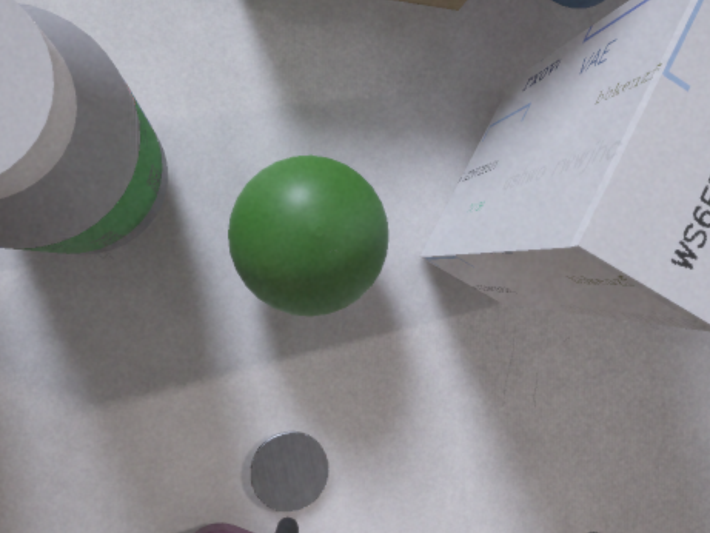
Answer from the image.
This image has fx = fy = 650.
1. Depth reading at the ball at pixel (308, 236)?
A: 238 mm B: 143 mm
B
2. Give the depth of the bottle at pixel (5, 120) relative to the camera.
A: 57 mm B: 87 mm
B
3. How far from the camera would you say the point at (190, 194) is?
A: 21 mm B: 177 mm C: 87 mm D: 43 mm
B
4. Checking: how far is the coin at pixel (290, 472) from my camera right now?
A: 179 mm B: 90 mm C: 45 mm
A
